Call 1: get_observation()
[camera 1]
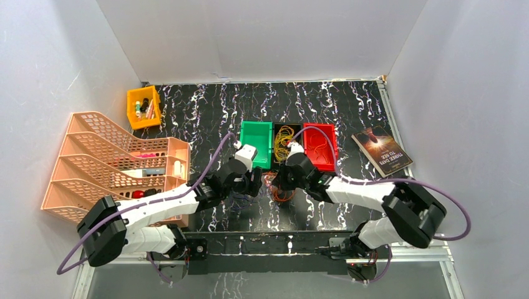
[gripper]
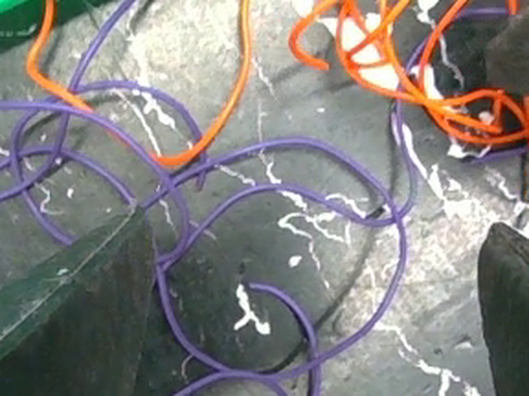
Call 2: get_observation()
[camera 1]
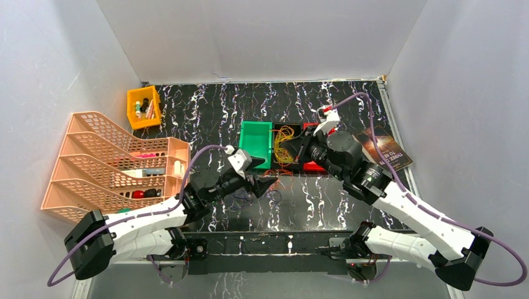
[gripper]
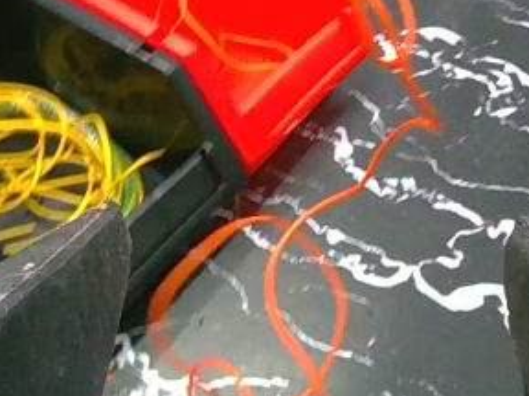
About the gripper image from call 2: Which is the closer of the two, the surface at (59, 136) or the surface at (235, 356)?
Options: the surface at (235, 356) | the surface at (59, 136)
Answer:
the surface at (235, 356)
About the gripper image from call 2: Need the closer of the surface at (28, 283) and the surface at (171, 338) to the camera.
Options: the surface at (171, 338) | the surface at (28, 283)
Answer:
the surface at (28, 283)
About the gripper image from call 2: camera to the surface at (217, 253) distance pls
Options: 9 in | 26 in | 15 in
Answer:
15 in
